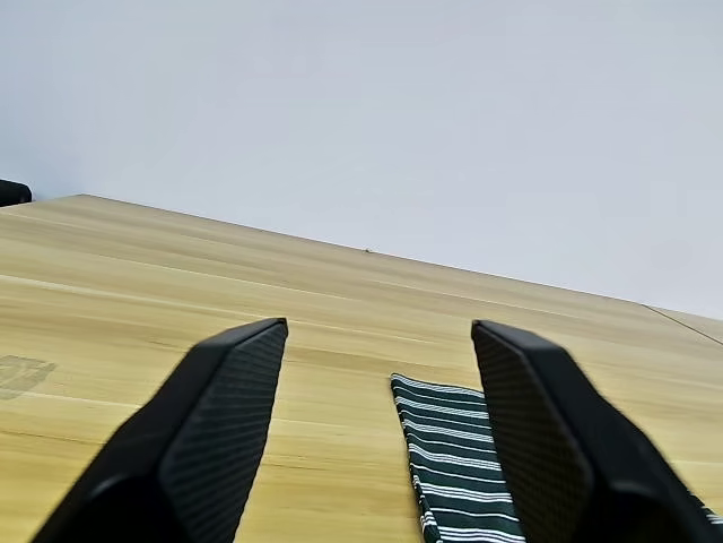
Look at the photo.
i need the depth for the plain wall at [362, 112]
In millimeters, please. I'd say 749 millimeters.
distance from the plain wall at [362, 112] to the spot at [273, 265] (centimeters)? ~39.7 centimeters
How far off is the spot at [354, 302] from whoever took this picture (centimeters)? The depth is 57.3 centimeters.
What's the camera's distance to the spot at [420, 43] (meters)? The camera is 0.704 meters from the spot at [420, 43].
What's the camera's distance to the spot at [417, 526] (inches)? It's roughly 9.6 inches from the lens.
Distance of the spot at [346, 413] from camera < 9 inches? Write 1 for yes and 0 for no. 0
